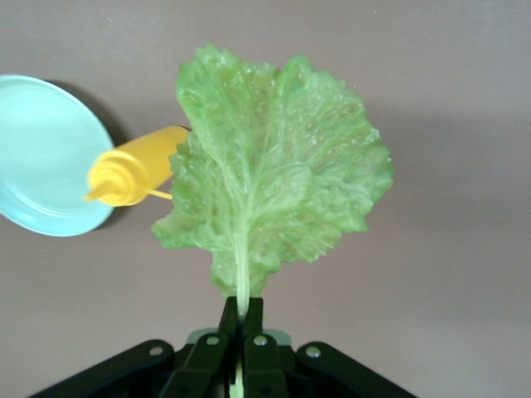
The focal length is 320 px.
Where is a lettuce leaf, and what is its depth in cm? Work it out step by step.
Location: (280, 167)
Endpoints: (188, 245), (334, 78)
Size in pixels = √((334 − 188)² + (245 − 78)²) = 222 px
Physical size ≈ 11.7 cm
Distance from the camera = focal length × physical size / size in pixels = 320 × 11.7 / 222 = 16.9 cm
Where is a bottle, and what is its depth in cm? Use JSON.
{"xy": [129, 172], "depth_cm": 24.5}
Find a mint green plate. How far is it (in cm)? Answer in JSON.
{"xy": [52, 137], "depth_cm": 38.9}
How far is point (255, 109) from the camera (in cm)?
16.2
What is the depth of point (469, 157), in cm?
36.3
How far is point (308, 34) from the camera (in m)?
0.330
